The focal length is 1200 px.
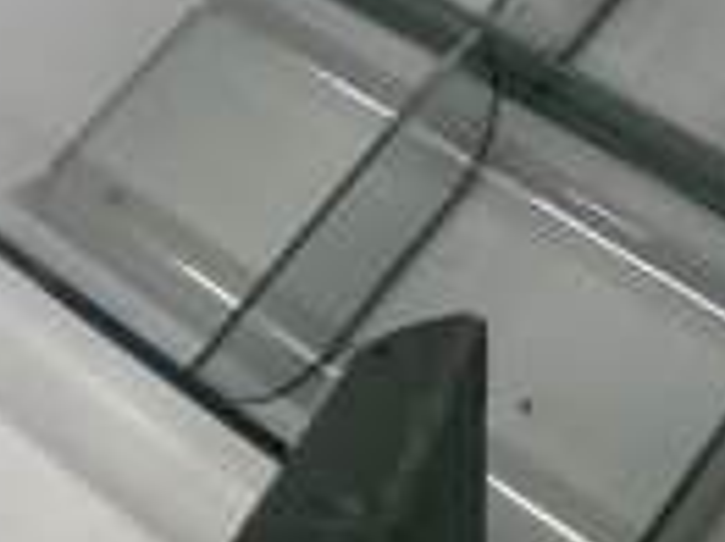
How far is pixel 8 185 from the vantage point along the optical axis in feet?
0.668

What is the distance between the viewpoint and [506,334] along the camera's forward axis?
0.171 meters

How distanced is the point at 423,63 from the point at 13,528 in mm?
91

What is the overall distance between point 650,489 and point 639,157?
49 millimetres

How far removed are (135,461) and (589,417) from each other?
6.6cm

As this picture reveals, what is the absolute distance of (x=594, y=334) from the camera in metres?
0.167

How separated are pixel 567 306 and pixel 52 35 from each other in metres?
0.086

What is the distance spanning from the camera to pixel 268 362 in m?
0.166

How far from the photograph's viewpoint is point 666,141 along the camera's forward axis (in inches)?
6.62

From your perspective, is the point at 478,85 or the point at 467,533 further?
the point at 478,85

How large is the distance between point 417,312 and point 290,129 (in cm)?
3.9

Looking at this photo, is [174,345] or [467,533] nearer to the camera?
[467,533]

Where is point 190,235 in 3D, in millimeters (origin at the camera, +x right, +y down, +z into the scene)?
(-25, -5, 194)

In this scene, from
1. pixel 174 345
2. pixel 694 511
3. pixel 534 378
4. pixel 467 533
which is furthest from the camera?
pixel 174 345

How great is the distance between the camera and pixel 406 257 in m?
0.180

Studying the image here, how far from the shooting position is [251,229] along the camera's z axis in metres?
0.192

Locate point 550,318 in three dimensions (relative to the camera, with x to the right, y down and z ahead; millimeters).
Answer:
(27, 7, 170)

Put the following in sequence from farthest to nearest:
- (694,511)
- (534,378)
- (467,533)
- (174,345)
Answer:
(174,345) > (534,378) > (694,511) > (467,533)

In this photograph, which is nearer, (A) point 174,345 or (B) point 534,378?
(B) point 534,378

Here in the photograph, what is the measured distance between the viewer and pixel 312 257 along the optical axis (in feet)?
0.530

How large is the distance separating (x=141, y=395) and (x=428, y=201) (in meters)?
0.051

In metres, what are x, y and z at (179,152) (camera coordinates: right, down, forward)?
(-0.027, -0.018, 0.201)

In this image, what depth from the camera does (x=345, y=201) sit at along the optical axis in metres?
0.161
